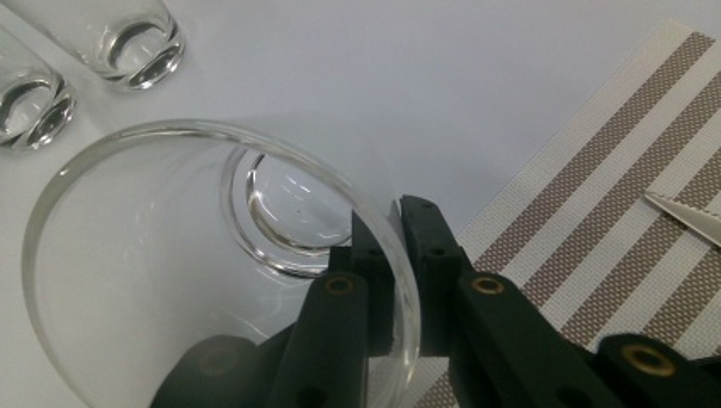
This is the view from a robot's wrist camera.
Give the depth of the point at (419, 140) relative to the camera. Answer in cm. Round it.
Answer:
21 cm
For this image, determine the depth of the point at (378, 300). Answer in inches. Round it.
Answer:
3 in
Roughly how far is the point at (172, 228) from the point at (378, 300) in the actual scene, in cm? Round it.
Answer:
12 cm
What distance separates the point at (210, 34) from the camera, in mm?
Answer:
264 mm
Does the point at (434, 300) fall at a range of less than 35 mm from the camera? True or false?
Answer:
false
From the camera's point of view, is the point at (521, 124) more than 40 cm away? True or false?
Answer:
false
